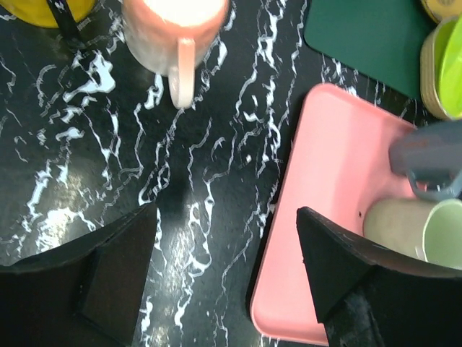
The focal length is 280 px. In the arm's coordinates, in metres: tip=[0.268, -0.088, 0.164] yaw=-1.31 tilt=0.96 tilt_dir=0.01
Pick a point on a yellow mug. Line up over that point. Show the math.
Yellow mug: at (34, 12)
Where the gripper would land: (180, 200)
Error right in the picture ≈ -0.134 m
Error up in the picture ≈ 0.163 m
Picture right, in the arm's axes = (cos(yaw), sin(yaw)) = (cos(-1.31), sin(-1.31)) = (0.258, -0.966)
Picture up, in the arm's axes = (-sin(yaw), cos(yaw)) = (0.966, 0.258)
Move = error right × picture right + error up × picture up = -0.134 × (0.258, -0.966) + 0.163 × (0.966, 0.258) = (0.123, 0.171) m
Target = tip + move = (0.268, -0.088) + (0.123, 0.171) = (0.391, 0.083) m
Length of the move = √(0.123² + 0.171²) = 0.211 m
Already lined up (within 0.02 m)? 0.211 ≥ 0.02, so no
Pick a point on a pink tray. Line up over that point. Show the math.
Pink tray: at (339, 173)
Where the gripper would land: (180, 200)
Error right in the picture ≈ 0.201 m
Error up in the picture ≈ 0.035 m
Picture right, in the arm's axes = (cos(yaw), sin(yaw)) = (cos(-1.31), sin(-1.31)) = (0.258, -0.966)
Picture up, in the arm's axes = (-sin(yaw), cos(yaw)) = (0.966, 0.258)
Move = error right × picture right + error up × picture up = 0.201 × (0.258, -0.966) + 0.035 × (0.966, 0.258) = (0.086, -0.185) m
Target = tip + move = (0.268, -0.088) + (0.086, -0.185) = (0.354, -0.273) m
Length of the move = √(0.086² + (-0.185)²) = 0.204 m
Already lined up (within 0.02 m)? 0.204 ≥ 0.02, so no
